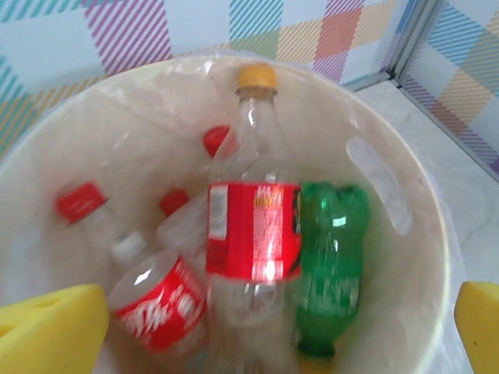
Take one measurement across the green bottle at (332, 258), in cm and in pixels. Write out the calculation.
Real size ~ 13.5 cm
Edge pixels: (330, 359), (335, 187)
Size in pixels = sqrt((335 - 330)**2 + (359 - 187)**2) = 172 px
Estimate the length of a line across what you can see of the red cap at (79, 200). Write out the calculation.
Real size ~ 1.9 cm
Edge pixels: (74, 190), (87, 215)
Size in pixels = sqrt((87 - 74)**2 + (215 - 190)**2) = 28 px
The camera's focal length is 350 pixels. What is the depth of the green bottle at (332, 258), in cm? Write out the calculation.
Depth = focal length * real size / size in pixels = 350 * 13.5 / 172 = 27.5 cm
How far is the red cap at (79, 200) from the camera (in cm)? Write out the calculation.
Depth = focal length * real size / size in pixels = 350 * 1.9 / 28 = 23.8 cm
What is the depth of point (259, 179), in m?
0.259
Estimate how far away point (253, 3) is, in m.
0.473
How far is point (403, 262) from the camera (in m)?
0.232
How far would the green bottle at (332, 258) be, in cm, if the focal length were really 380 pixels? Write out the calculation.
Depth = focal length * real size / size in pixels = 380 * 13.5 / 172 = 29.8 cm
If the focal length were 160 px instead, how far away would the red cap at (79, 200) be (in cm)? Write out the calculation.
Depth = focal length * real size / size in pixels = 160 * 1.9 / 28 = 10.9 cm
